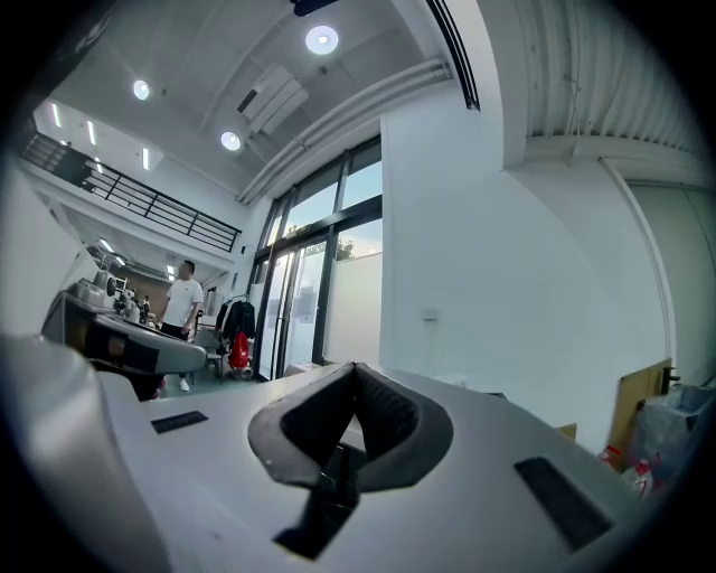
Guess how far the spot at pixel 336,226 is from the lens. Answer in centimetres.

Around 243 centimetres.

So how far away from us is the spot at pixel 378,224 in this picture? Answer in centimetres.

Maybe 205 centimetres.

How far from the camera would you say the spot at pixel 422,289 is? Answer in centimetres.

Roughly 118 centimetres.

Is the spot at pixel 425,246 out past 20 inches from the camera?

Yes

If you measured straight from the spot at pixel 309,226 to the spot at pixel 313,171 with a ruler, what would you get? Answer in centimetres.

Around 194 centimetres, point to point.

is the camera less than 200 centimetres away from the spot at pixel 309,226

No

